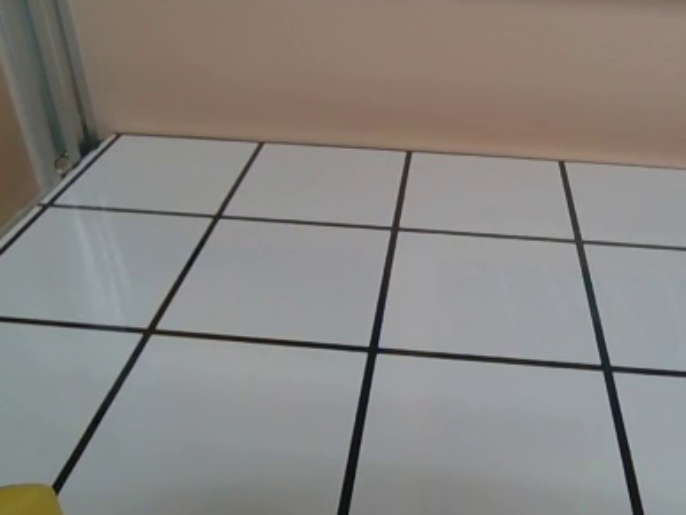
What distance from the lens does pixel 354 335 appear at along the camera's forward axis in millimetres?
311

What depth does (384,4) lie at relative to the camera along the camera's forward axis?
45.4 centimetres

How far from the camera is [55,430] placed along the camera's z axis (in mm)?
270

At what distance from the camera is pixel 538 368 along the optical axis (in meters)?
0.289

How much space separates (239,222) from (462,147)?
0.184 metres

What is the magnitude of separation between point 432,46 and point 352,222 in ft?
0.490

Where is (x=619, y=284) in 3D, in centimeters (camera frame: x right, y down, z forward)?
(13.8, 1.3, 33.8)

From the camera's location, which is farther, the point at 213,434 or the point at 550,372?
the point at 550,372

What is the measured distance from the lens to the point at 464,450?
0.835ft

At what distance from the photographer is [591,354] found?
29.5cm

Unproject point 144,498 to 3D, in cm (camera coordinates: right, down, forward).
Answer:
(-6.7, 8.2, 24.3)

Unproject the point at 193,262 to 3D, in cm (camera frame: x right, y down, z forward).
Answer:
(-7.5, 0.3, 36.3)

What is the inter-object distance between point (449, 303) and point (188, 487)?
0.145 m

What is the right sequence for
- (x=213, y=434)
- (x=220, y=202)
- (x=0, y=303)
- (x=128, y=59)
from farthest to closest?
(x=128, y=59) > (x=220, y=202) > (x=0, y=303) > (x=213, y=434)

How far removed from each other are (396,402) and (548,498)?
2.72 inches

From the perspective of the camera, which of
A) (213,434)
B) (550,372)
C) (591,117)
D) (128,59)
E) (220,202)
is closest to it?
(213,434)

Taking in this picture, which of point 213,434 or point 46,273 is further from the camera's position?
point 46,273

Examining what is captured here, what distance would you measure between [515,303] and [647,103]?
21.8 cm

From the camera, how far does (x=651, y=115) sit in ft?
1.506

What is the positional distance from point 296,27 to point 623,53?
216 mm

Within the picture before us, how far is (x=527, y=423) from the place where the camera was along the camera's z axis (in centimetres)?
26.4

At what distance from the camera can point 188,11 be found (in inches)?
18.93

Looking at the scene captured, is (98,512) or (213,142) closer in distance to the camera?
(98,512)
